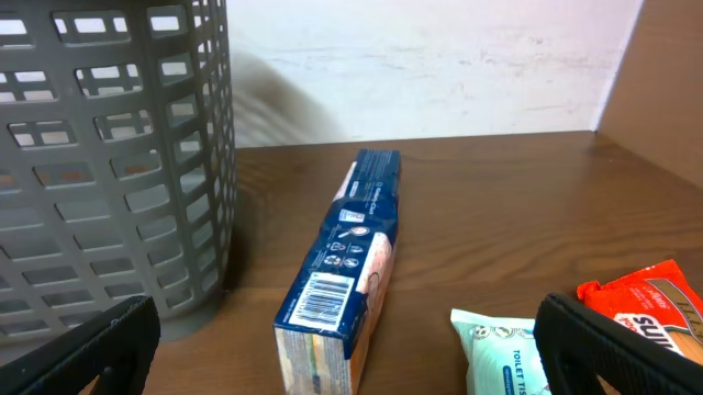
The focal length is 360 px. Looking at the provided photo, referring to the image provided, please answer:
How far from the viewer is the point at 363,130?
629mm

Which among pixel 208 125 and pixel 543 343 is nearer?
pixel 543 343

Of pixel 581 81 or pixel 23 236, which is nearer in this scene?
pixel 23 236

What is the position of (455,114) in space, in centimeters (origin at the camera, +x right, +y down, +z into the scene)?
(18.9, -14.4, 63.0)

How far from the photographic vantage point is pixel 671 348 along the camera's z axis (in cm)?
23.7

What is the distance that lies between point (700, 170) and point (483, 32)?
0.36 m

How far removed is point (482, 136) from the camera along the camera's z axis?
65.1cm

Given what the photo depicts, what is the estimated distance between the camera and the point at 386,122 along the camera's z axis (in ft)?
2.05

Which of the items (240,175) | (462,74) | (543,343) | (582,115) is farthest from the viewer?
(582,115)

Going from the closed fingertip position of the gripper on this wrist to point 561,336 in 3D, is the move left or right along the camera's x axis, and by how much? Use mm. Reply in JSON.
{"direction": "right", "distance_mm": 48}

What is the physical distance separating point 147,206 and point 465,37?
1.736ft

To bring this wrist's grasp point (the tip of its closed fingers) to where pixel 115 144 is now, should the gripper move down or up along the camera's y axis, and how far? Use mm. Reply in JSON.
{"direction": "up", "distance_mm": 61}

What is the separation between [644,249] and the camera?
0.38 metres

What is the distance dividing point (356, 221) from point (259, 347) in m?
0.13

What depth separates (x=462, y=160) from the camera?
1.863 feet

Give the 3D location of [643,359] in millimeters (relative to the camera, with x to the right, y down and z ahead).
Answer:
(51, 28, 61)

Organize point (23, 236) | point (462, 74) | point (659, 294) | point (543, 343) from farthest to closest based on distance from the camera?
point (462, 74) > point (659, 294) > point (23, 236) > point (543, 343)

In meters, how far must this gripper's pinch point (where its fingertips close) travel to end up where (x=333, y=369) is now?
0.15

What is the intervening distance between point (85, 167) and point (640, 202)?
1.930 feet

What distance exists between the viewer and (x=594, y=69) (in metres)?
0.61

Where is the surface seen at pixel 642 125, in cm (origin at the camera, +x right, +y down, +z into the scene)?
(48.0, -11.5, 57.6)

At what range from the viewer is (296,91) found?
58.3cm

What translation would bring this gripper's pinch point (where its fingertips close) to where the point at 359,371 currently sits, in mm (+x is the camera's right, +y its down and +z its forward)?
(8, 90, 158)

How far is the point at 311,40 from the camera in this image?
0.54 meters

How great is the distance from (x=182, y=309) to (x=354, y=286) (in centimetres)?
13.8

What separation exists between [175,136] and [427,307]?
0.801ft

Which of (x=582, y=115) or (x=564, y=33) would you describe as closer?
(x=564, y=33)
